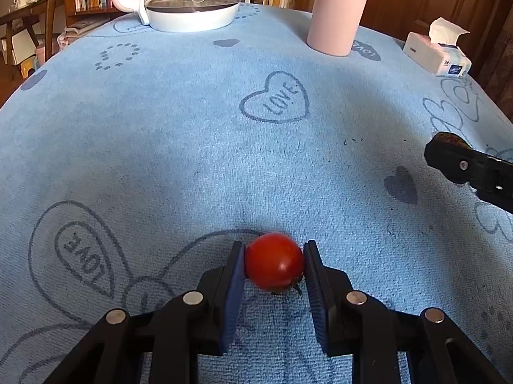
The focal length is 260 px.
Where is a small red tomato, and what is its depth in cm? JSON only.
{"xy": [275, 261], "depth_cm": 10.7}
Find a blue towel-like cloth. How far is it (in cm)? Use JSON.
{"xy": [192, 140], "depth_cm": 16.9}
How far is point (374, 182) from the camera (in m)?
0.176
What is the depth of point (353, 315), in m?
0.070
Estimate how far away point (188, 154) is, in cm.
16.1
